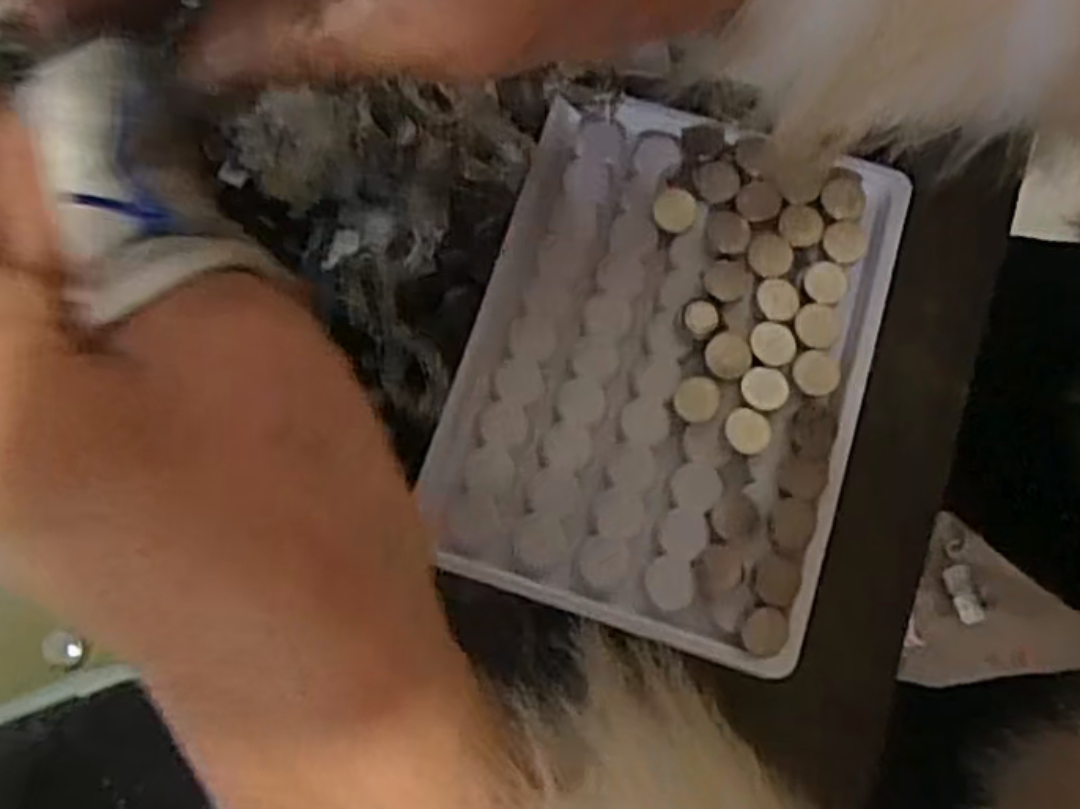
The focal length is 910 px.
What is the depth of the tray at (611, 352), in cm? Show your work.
Edge pixels: (730, 127), (596, 620)
Physical size ≈ 12.9 cm
Size in pixels = √((730 − 596)² + (620 − 127)²) = 511 px
Depth = focal length × physical size / size in pixels = 910 × 12.9 / 511 = 23.0 cm
